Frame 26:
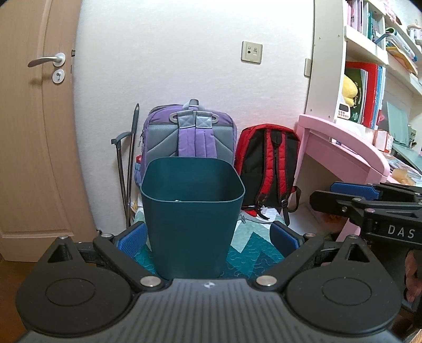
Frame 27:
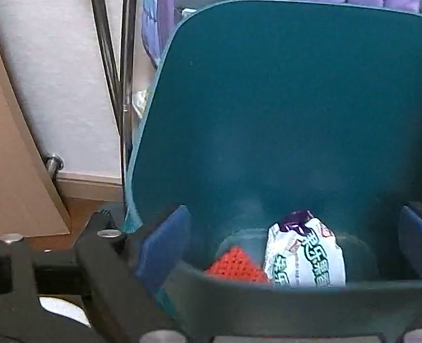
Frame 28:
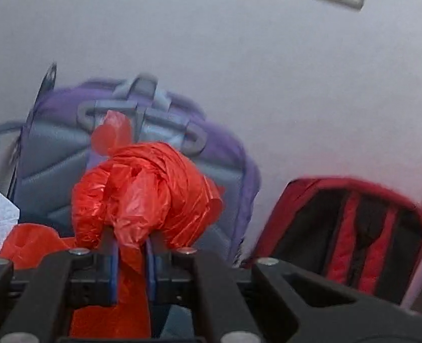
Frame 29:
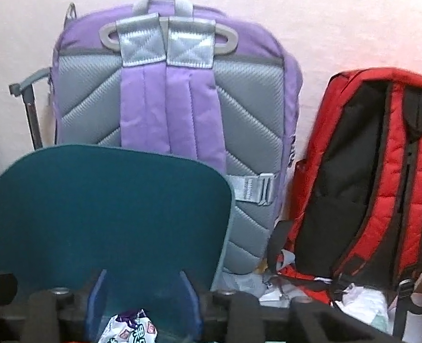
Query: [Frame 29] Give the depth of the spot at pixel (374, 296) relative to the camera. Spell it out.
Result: twenty-one inches
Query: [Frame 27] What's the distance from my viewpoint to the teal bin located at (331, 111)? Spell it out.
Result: fifteen inches
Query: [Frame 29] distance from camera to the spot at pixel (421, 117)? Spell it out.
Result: seventeen inches
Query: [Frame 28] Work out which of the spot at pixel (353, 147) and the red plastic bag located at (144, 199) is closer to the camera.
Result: the red plastic bag located at (144, 199)
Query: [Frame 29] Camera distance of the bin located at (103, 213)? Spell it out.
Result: fifteen inches
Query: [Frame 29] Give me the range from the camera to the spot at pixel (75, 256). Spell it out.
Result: sixteen inches
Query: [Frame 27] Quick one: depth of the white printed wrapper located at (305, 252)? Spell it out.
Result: eighteen inches
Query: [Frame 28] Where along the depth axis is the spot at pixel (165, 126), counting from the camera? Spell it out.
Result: sixteen inches
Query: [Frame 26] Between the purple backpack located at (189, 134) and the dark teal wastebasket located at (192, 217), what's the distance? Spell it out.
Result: twelve inches
